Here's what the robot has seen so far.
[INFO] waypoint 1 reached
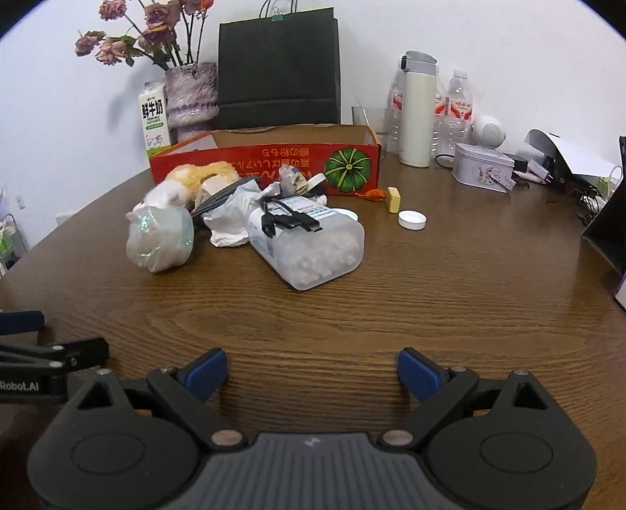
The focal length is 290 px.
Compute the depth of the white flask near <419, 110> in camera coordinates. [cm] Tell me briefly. Roughly 44.2 cm.
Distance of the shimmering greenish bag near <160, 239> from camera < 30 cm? Yes.
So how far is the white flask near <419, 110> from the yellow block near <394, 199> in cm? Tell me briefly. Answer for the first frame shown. Around 27.4 cm.
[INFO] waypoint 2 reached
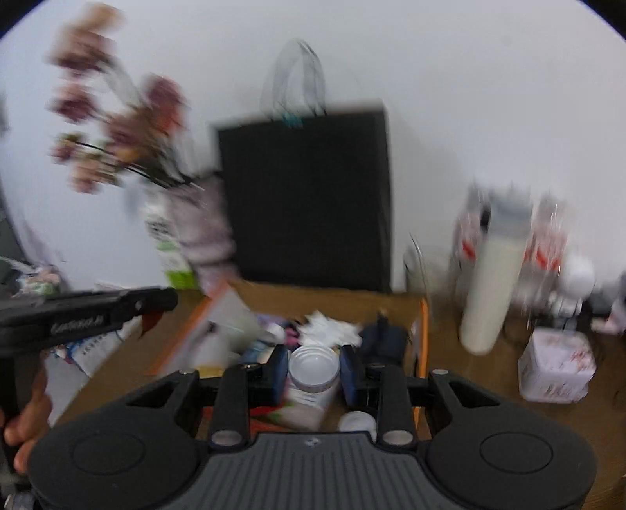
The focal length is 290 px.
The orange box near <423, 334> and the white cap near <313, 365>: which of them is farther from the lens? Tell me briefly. The orange box, it's more distant.
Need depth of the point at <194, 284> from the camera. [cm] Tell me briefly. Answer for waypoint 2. Its depth is about 61.1 cm.
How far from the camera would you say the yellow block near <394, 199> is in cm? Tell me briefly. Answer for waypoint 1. Around 31.4 cm.
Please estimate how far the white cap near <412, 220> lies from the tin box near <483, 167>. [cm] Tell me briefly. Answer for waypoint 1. About 25.8 cm apart.
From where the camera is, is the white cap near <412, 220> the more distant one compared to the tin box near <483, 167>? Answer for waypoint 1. No.
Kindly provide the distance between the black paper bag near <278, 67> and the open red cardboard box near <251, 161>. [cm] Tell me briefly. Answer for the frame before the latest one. Looks like 29.3 cm.
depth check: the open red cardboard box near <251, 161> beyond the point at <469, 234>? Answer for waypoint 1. Yes.
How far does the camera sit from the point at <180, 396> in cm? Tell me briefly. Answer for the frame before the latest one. Looks like 7.1 cm.
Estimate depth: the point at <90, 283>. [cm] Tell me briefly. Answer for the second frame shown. About 109.4 cm.
